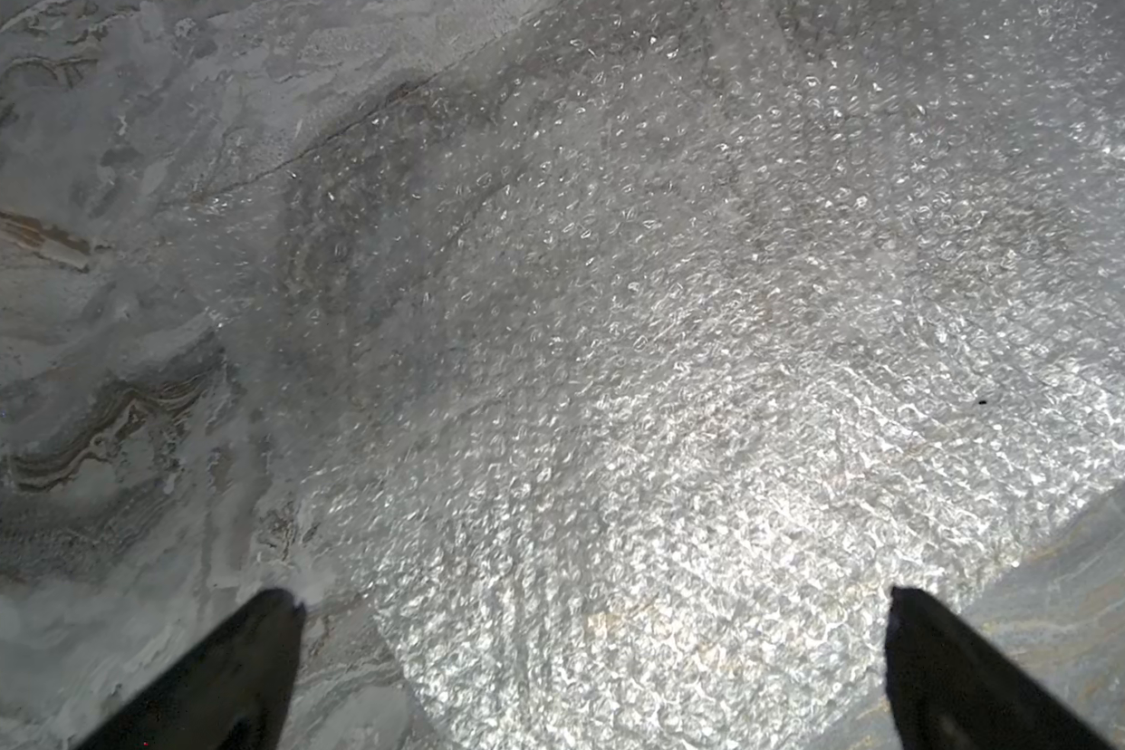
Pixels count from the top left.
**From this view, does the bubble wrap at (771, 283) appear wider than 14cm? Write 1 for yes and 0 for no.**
1

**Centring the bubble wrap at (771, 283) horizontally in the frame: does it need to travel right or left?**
left

